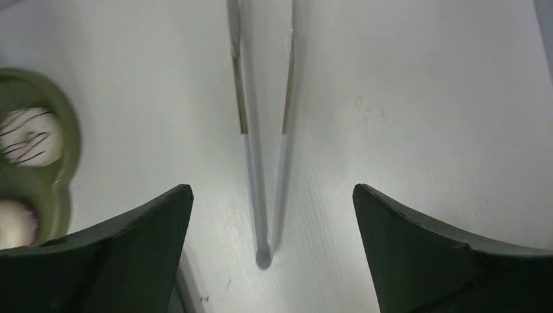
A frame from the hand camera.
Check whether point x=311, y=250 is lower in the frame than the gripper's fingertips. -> Yes.
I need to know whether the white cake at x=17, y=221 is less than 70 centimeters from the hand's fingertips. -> Yes.
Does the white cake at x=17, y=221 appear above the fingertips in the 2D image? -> No.
